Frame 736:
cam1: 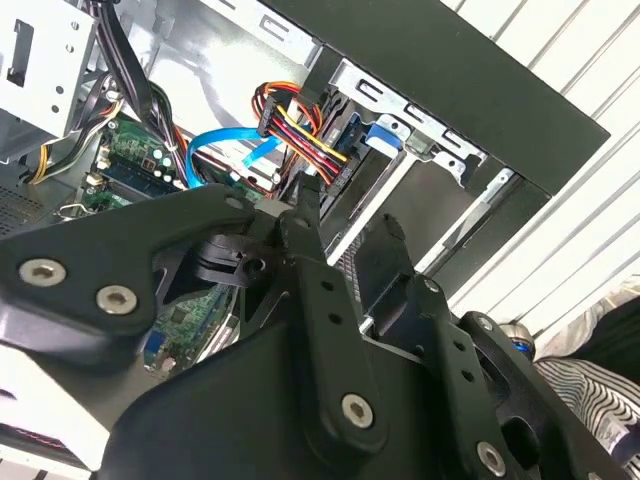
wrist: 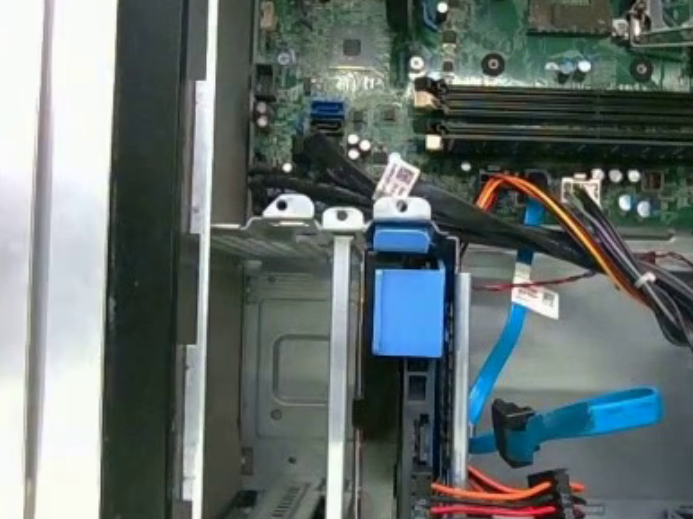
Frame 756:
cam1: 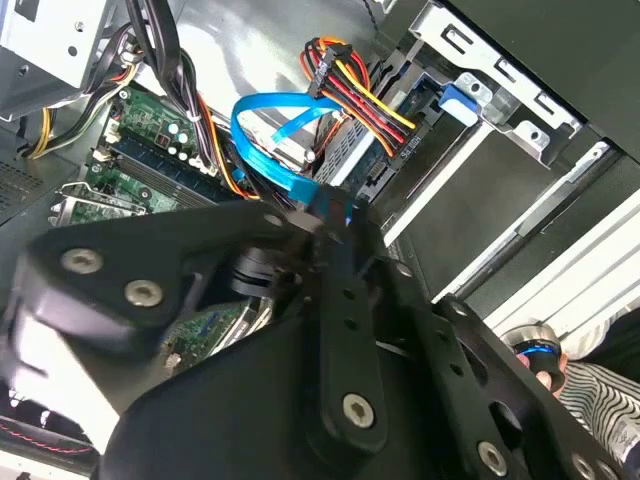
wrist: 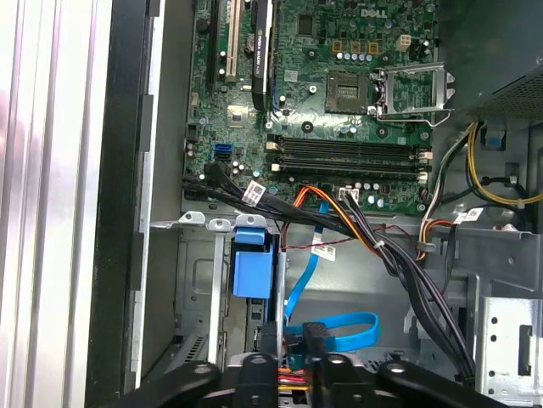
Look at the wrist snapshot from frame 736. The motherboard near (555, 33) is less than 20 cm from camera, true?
nope
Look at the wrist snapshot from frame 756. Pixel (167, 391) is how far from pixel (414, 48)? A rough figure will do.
approximately 37 cm
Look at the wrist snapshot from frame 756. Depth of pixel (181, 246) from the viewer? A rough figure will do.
approximately 35 cm
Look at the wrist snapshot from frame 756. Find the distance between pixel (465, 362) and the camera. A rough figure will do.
approximately 22 cm
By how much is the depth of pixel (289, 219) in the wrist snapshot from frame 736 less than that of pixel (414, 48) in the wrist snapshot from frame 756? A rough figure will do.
11 cm
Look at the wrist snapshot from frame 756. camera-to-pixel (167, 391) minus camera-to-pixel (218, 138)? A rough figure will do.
approximately -24 cm
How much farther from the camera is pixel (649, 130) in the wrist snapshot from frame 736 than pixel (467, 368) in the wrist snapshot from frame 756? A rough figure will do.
13 cm
